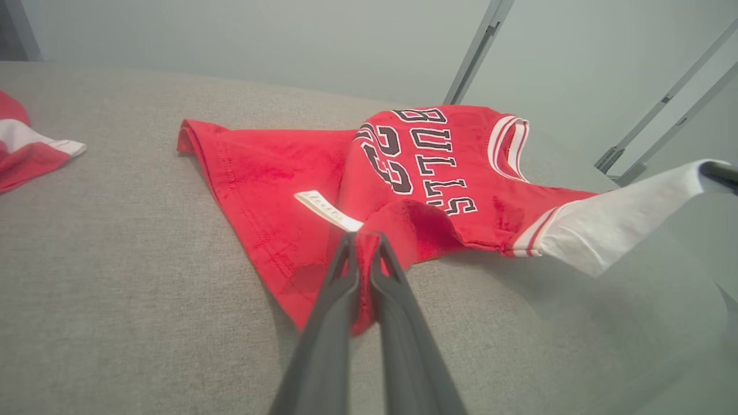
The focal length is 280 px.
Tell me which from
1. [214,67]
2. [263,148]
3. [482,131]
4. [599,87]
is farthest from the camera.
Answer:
[599,87]

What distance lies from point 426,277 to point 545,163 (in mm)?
399

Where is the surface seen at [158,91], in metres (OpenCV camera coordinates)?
(-0.228, -0.120, 0.307)

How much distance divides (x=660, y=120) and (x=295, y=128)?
4.957ft

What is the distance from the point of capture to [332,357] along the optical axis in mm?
61

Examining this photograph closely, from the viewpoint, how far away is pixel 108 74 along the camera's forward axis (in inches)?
12.15

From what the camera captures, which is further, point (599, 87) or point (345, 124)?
point (599, 87)

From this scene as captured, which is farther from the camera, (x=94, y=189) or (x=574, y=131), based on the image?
(x=574, y=131)

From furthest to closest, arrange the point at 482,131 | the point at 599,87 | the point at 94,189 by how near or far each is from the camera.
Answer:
1. the point at 599,87
2. the point at 482,131
3. the point at 94,189

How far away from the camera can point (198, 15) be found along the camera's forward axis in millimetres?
537

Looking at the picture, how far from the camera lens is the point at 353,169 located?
0.215m

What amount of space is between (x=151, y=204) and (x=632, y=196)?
0.334 metres

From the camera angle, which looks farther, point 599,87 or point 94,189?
point 599,87

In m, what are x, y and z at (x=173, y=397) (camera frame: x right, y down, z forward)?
(-0.097, 0.099, 0.138)

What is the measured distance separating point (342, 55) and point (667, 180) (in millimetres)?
645

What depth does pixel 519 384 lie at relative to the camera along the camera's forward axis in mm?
202

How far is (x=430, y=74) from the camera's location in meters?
0.776

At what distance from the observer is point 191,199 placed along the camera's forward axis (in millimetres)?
213

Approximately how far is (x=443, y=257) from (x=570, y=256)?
0.303 feet

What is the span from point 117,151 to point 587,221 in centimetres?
36.7

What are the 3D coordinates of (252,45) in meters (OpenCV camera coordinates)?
(-0.244, -0.332, 0.603)

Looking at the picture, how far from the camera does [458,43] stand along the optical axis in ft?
2.409

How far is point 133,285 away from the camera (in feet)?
0.537
